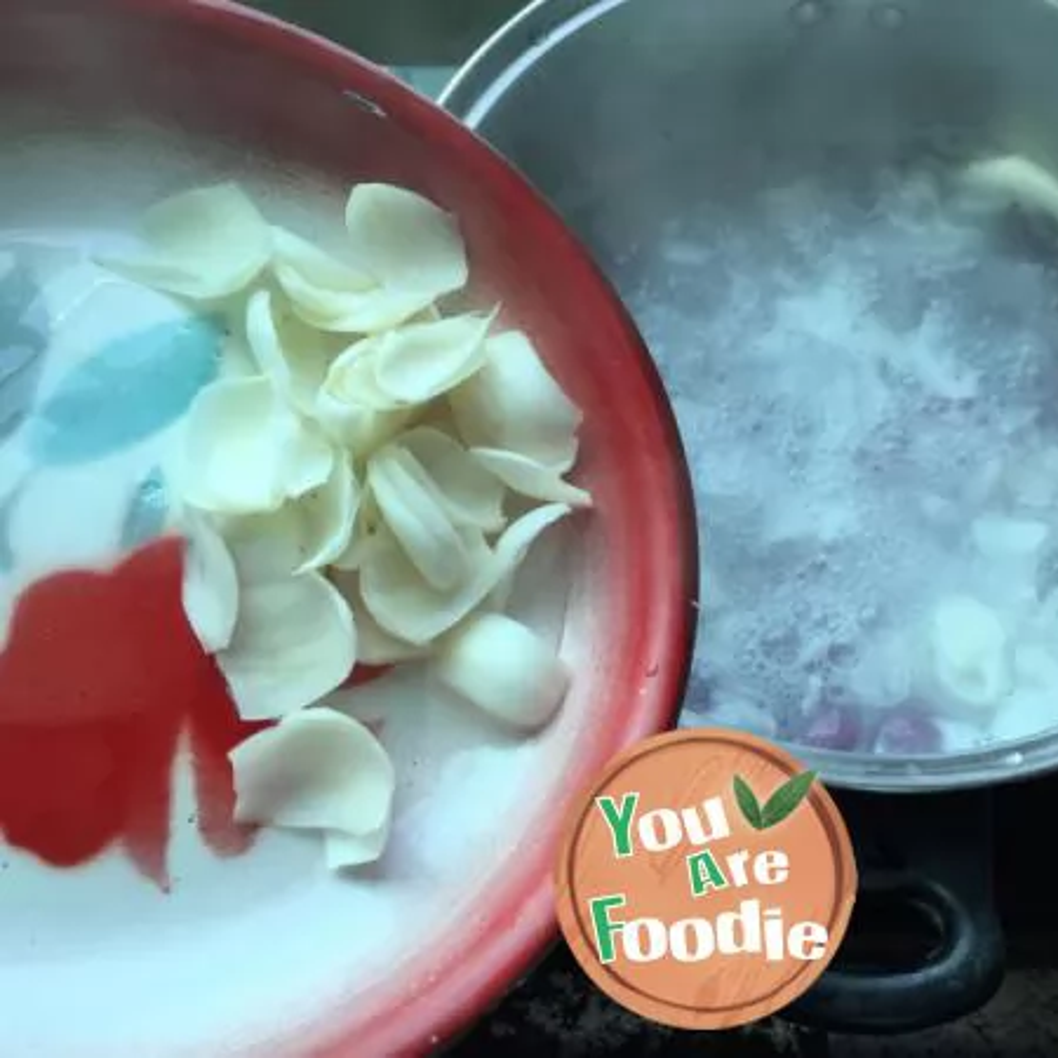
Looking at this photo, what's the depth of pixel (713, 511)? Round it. 77 centimeters.
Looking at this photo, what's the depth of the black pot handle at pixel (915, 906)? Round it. 65 centimeters.
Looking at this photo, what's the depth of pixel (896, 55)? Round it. 81 centimeters.
